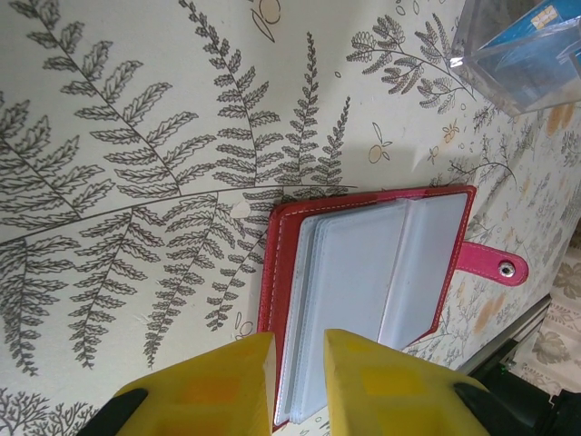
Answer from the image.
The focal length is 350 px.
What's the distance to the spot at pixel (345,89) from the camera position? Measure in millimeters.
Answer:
126 mm
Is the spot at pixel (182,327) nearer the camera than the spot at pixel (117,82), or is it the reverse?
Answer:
The spot at pixel (117,82)
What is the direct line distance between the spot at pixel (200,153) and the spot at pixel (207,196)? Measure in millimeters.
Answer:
13 mm
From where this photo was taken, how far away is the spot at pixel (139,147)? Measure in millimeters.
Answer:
86 mm
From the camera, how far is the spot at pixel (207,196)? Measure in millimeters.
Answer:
103 mm
